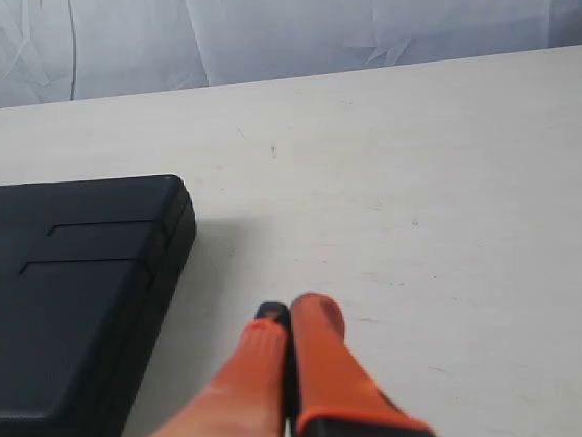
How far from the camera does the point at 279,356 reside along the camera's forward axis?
0.091 m

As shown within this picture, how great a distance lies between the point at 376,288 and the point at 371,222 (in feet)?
0.225

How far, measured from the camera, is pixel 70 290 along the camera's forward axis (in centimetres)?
30.3

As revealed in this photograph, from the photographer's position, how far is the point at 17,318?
0.951 feet

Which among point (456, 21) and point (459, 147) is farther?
point (456, 21)

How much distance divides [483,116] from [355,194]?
16.9cm

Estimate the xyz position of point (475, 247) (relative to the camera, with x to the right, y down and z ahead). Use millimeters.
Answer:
(128, 20, 360)

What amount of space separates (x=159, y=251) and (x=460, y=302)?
0.197 m

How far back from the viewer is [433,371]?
29.1 centimetres

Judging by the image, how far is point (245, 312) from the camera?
1.135ft

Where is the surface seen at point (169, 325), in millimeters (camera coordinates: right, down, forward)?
(-81, 71, 346)

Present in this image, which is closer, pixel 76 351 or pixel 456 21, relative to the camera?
pixel 76 351

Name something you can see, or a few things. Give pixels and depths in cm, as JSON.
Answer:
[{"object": "tool case", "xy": [54, 296], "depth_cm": 29.9}]

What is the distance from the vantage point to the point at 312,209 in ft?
1.389

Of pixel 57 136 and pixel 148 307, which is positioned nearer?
pixel 148 307

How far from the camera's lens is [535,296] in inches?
12.61

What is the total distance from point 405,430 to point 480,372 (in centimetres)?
24.1

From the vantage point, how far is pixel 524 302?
318mm
